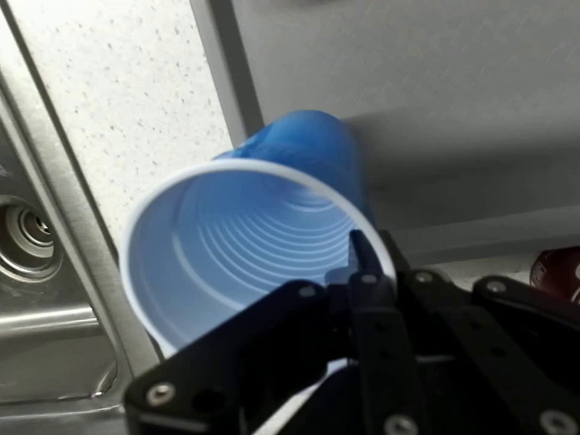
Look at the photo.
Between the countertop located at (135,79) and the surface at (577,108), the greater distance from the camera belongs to the countertop located at (135,79).
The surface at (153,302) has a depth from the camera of 15.8 centimetres.
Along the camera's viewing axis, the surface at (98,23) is 28.3 centimetres out.
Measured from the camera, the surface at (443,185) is 28.5 centimetres away.
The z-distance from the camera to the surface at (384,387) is 7.8 centimetres.
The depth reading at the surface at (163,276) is 16.5 centimetres.
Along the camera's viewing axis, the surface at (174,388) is 8.7 centimetres out.
